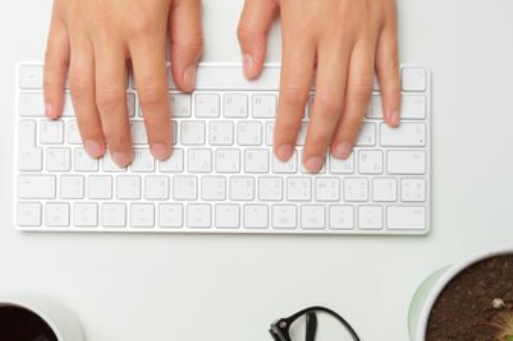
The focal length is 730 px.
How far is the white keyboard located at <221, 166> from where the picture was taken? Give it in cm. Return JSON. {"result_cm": 49.5}
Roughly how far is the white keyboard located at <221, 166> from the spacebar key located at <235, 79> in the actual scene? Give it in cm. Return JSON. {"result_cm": 5.9}
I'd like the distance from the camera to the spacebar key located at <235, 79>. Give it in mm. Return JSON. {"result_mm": 494}
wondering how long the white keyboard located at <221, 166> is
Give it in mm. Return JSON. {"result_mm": 280}
